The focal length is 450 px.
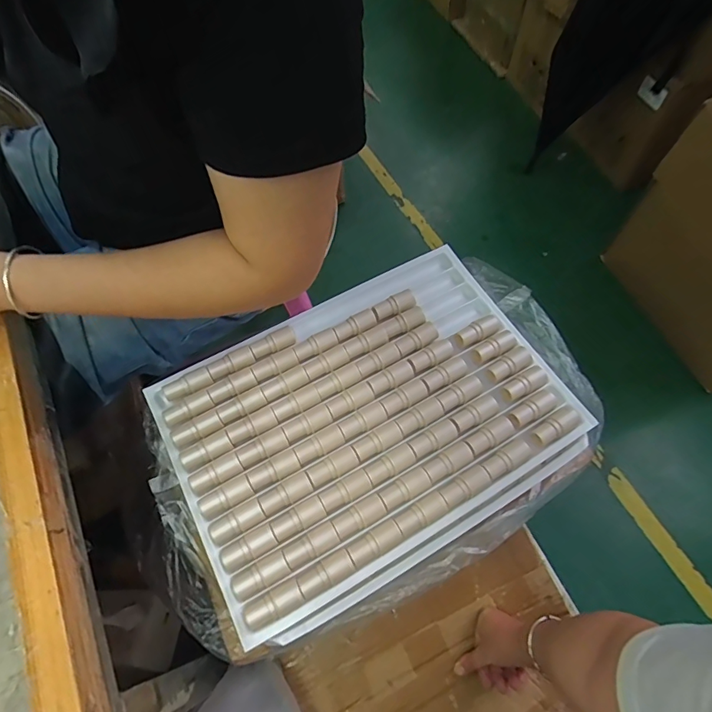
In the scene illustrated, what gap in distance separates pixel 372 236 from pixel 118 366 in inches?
40.62

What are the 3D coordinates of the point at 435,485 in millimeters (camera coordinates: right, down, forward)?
(88, 142, 493)

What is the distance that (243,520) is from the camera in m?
0.469

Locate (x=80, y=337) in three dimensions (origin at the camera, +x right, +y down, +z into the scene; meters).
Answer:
(-0.306, -0.021, 0.499)

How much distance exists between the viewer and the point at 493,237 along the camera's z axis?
4.539 ft

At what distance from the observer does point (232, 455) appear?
1.643 feet

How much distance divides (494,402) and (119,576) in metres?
0.606

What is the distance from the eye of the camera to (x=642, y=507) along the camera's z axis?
99.0cm

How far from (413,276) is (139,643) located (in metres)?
0.617

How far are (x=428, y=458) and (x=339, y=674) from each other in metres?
0.345

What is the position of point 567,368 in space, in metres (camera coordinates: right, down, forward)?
(0.281, 0.017, 0.596)

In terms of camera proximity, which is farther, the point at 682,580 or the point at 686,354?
the point at 686,354

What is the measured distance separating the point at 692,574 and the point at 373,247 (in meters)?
1.138

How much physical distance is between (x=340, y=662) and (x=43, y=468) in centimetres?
47.0

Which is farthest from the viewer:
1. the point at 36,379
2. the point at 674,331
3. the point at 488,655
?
the point at 674,331

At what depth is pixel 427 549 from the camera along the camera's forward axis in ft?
1.662

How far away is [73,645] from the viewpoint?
301mm

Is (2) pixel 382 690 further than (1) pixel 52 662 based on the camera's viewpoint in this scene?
Yes

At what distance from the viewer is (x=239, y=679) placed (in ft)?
1.759

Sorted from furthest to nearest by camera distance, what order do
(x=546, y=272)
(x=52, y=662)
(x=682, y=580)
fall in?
(x=546, y=272), (x=682, y=580), (x=52, y=662)

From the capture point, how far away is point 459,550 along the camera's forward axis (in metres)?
0.519

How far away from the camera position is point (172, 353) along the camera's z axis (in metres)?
0.570

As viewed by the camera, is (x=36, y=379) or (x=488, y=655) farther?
(x=488, y=655)
